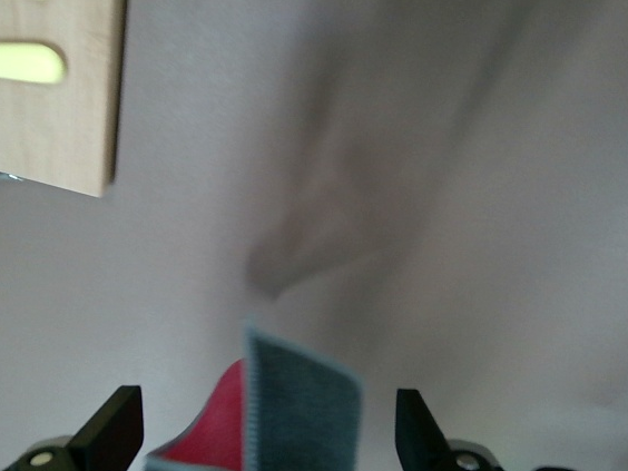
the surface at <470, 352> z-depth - 40.6cm
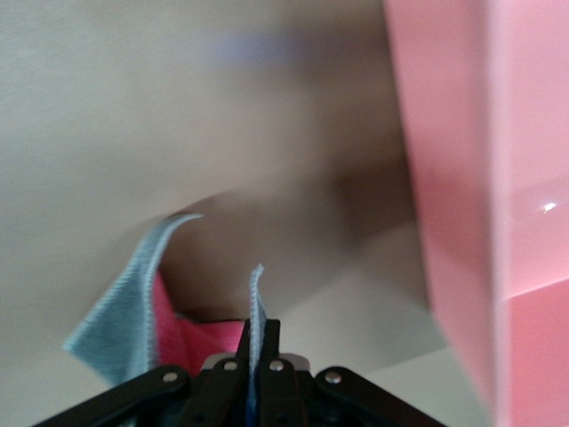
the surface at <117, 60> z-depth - 17.7cm
